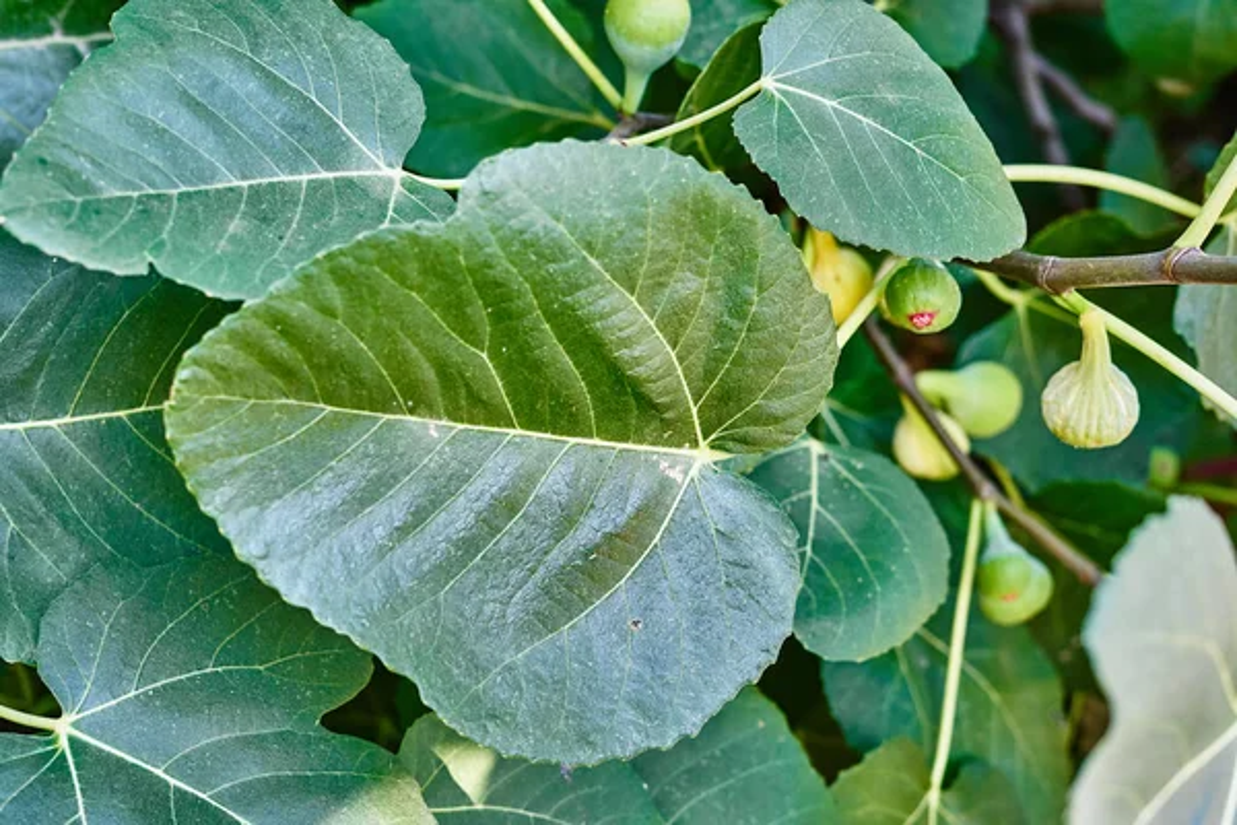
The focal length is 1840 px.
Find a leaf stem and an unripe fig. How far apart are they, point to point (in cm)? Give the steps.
Leaf stem: at (1101, 184), depth ≈ 49.1 cm
Unripe fig: at (1091, 394), depth ≈ 46.0 cm
Gap across the image ≈ 5.7 cm
Depth gap = 49.1 - 46.0 = 3.1 cm
Distance = sqrt(gap across the image^2 + depth gap^2) = sqrt(5.7^2 + 3.1^2) = 6.5 cm
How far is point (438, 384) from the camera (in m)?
0.408
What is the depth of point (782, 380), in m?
0.440
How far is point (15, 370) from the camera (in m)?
0.443
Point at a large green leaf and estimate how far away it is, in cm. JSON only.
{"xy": [526, 446], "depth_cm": 42.1}
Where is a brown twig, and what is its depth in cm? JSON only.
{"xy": [974, 467], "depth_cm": 55.9}
